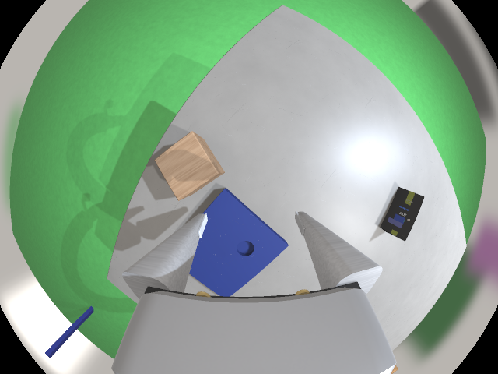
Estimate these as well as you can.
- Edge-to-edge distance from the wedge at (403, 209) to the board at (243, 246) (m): 0.189 m
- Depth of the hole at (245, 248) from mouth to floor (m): 0.007 m
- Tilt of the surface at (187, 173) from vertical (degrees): 90 deg
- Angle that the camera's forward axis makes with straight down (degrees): 6 deg
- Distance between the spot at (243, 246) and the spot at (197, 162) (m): 0.137 m
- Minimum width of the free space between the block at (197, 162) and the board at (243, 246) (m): 0.018 m
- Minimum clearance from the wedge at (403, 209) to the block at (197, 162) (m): 0.295 m
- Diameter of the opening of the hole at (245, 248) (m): 0.025 m
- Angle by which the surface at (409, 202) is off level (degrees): 67 deg
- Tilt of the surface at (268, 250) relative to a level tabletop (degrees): 0 deg
